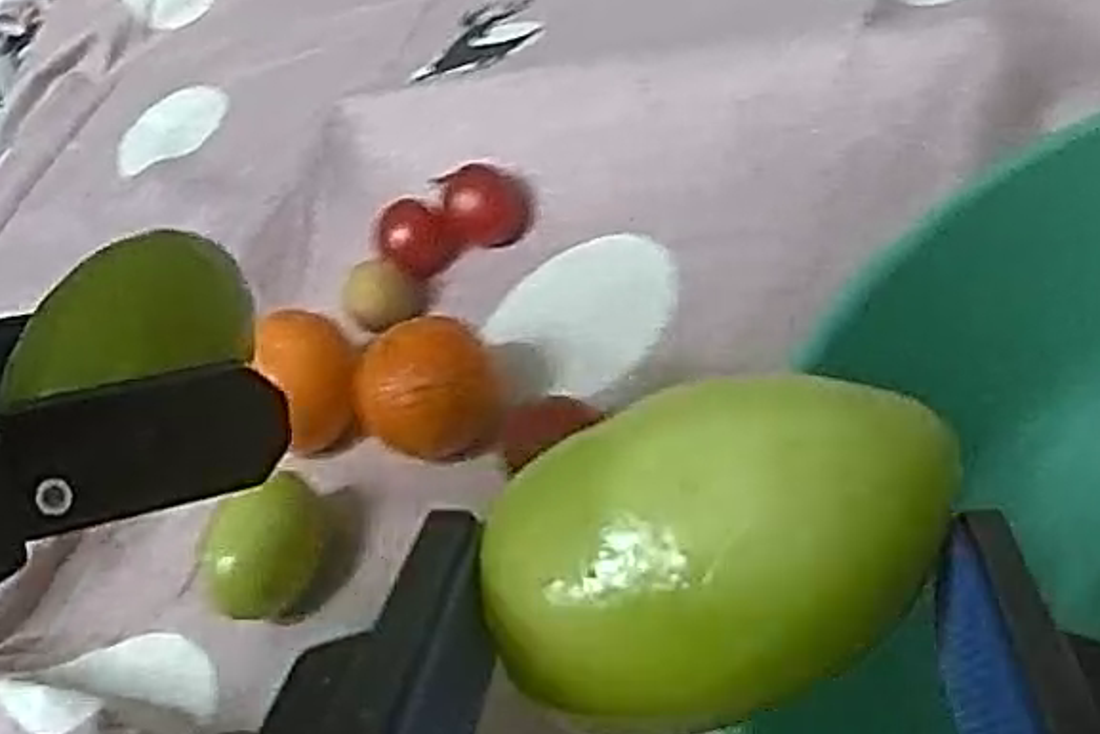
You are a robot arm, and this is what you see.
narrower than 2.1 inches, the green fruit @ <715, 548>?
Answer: yes
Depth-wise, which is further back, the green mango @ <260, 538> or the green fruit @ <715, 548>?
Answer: the green mango
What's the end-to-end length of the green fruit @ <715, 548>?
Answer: 1.9 inches
